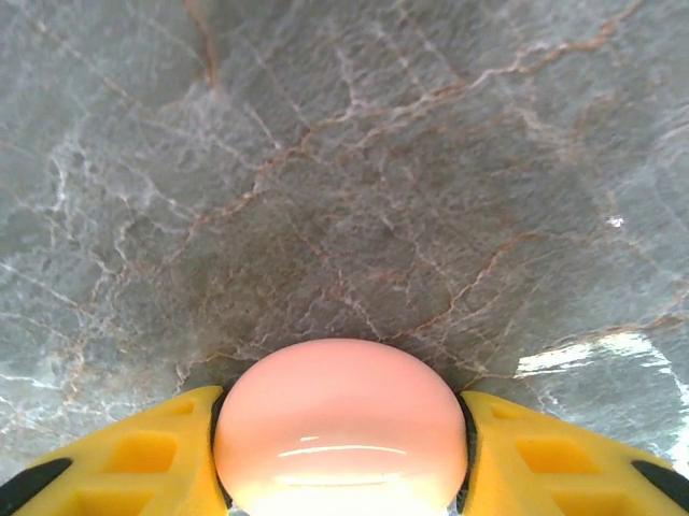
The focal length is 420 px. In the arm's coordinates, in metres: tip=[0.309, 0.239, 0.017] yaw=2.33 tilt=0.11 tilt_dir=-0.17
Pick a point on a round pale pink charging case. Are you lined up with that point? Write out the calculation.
Round pale pink charging case: pixel (336, 427)
Going straight down, the gripper lands at: (350, 412)
Offset right in the picture ≈ -0.001 m
Offset up in the picture ≈ 0.013 m, after correcting for the viewing angle (in raw pixels, the point is below the landing spot)
Picture right, in the arm's axes = (cos(yaw), sin(yaw)) = (cos(2.33), sin(2.33)) = (-0.688, 0.725)
Picture up, in the arm's axes = (-sin(yaw), cos(yaw)) = (-0.725, -0.688)
Move = offset right × picture right + offset up × picture up = -0.001 × (-0.688, 0.725) + 0.013 × (-0.725, -0.688) = (-0.009, -0.010) m
Target = tip + move = (0.309, 0.239) + (-0.009, -0.010) = (0.300, 0.229) m
Length of the move = √((-0.009)² + (-0.010)²) = 0.013 m
Lined up (within 0.02 m)? 0.013 < 0.02, so yes
